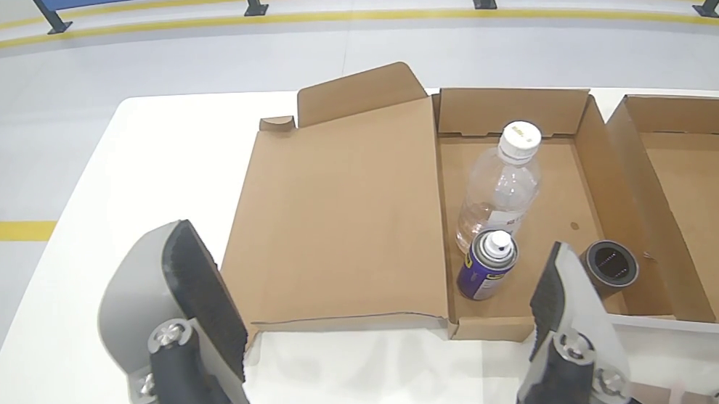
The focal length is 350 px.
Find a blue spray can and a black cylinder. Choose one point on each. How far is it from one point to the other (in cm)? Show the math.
Blue spray can: at (489, 265), depth ≈ 31.6 cm
Black cylinder: at (613, 262), depth ≈ 34.9 cm
Gap in the image plane ≈ 14.0 cm
Depth gap = 34.9 - 31.6 = 3.3 cm
Straight-line distance = √(gap in the image plane² + depth gap²) = √(14.0² + 3.3²) = 14.4 cm
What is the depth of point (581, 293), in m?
0.098
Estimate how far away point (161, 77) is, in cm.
192.6
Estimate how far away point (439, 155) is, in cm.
49.5
